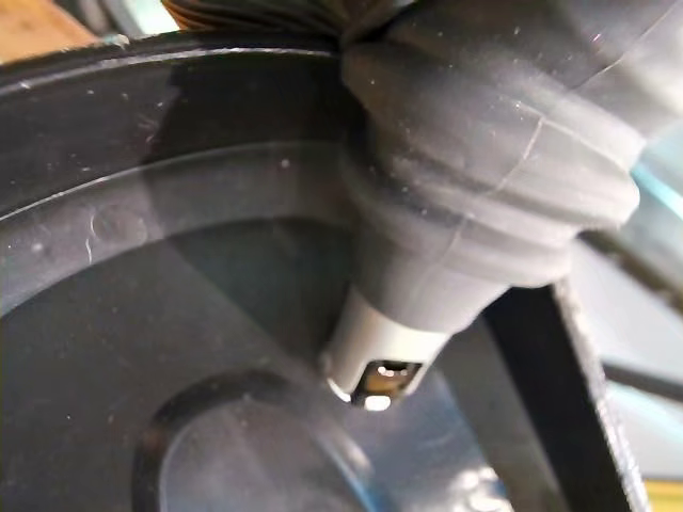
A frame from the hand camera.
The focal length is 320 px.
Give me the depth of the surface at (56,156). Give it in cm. 7.1
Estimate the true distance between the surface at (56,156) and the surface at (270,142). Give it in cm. 5.1
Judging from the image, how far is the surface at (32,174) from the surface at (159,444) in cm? 7.4
